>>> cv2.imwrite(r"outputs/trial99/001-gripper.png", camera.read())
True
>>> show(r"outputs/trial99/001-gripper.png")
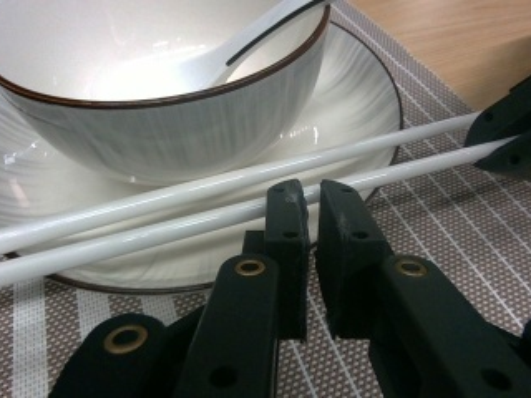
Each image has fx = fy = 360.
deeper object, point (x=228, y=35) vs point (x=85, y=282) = point (x=228, y=35)
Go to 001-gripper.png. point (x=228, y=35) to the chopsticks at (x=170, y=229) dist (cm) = 11.2
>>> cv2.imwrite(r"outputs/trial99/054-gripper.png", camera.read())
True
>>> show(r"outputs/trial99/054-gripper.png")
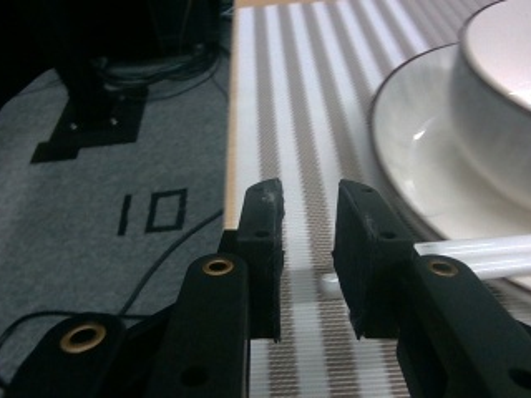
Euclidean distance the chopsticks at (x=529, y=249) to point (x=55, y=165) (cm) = 132.1
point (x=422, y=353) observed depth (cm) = 6.4
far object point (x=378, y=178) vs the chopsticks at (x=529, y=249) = point (x=378, y=178)
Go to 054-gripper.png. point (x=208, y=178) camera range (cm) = 109.2
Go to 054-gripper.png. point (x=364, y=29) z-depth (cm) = 30.3
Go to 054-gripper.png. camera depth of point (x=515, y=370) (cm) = 4.7
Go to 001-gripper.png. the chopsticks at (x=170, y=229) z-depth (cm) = 9.2
